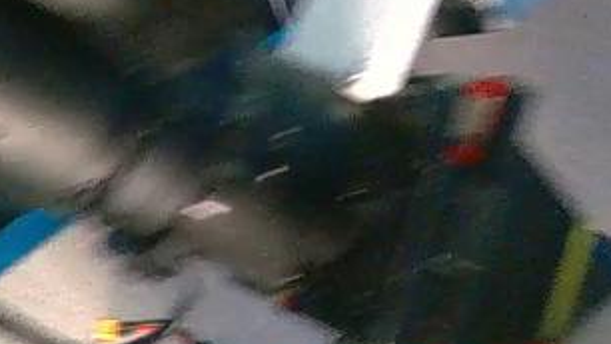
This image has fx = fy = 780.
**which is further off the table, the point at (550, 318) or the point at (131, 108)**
the point at (131, 108)

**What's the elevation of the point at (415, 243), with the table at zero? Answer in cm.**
29.0 centimeters

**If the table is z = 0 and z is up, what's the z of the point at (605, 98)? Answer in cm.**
0.0 centimeters

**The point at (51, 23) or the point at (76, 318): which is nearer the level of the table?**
the point at (76, 318)

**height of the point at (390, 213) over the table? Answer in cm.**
28.9 centimeters

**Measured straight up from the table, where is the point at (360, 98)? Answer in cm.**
30.0 centimeters

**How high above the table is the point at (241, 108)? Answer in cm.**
31.9 centimeters

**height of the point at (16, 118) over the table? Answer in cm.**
34.4 centimeters

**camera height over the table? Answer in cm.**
41.2 centimeters

